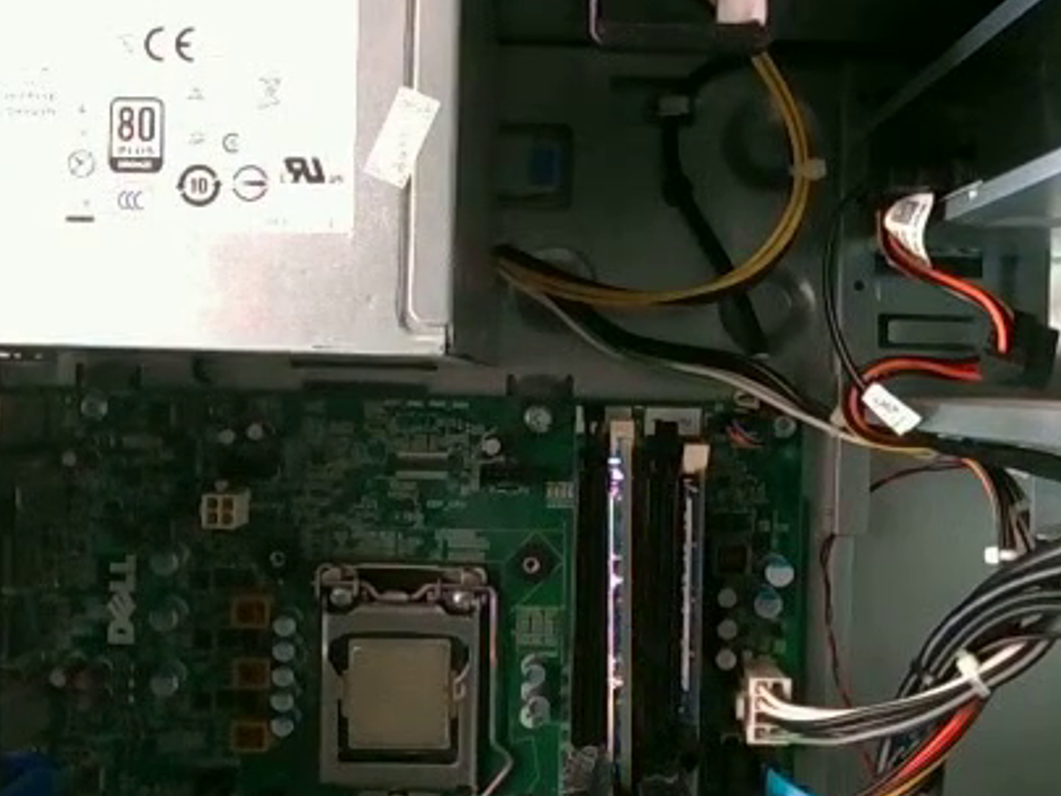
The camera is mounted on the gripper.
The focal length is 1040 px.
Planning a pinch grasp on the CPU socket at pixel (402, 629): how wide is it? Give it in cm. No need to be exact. 5 cm
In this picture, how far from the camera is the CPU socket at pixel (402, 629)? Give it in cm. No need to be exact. 30 cm
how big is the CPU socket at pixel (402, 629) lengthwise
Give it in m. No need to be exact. 0.07 m
